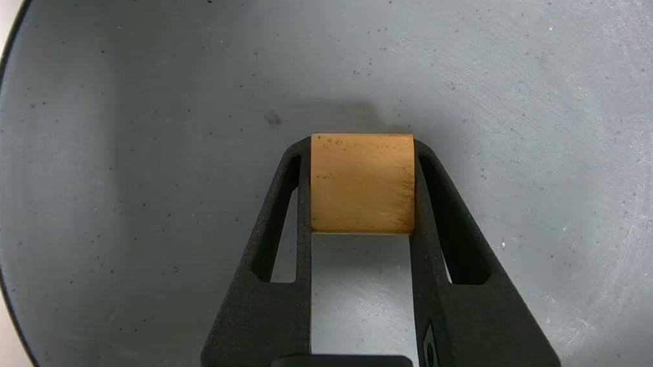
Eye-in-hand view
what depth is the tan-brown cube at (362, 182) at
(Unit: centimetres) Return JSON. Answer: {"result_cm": 11.9}
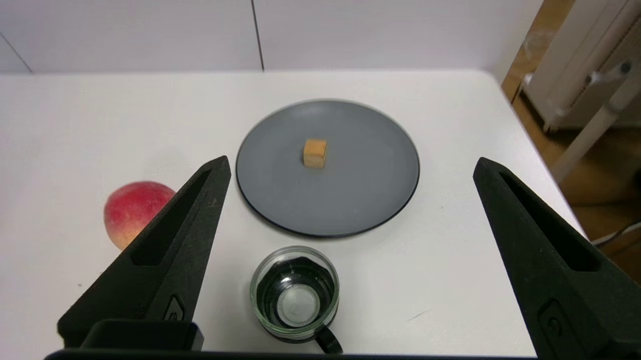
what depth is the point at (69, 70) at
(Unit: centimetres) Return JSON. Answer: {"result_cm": 57.8}
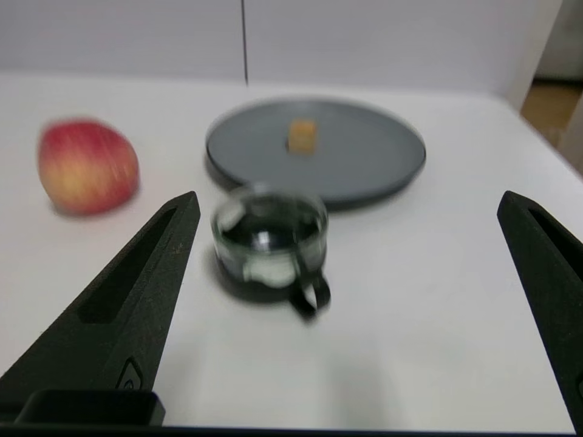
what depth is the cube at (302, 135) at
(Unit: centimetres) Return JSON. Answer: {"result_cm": 41.5}
